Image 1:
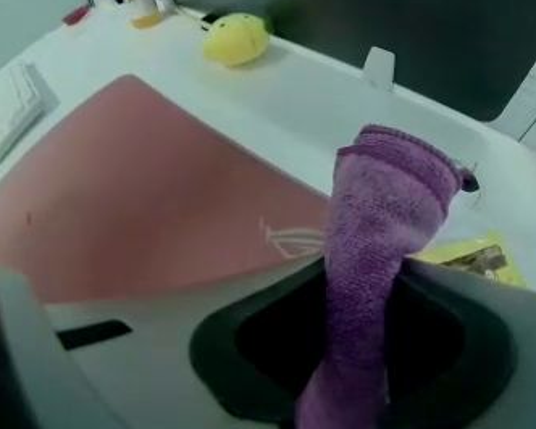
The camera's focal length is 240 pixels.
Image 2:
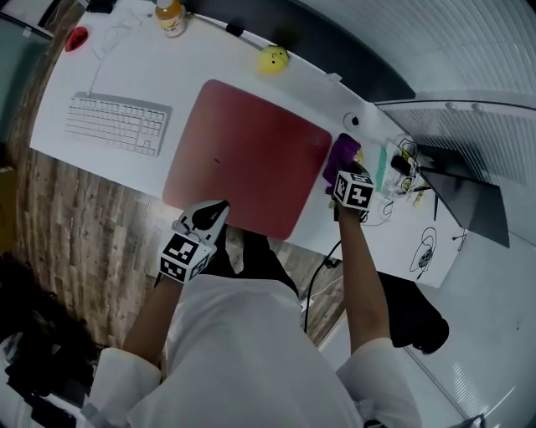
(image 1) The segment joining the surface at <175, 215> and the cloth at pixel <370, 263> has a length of 19 cm.
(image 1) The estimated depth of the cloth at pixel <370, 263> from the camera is 9 cm.
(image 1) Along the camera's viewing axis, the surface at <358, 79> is 27 cm out.
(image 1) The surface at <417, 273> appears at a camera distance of 8 cm.
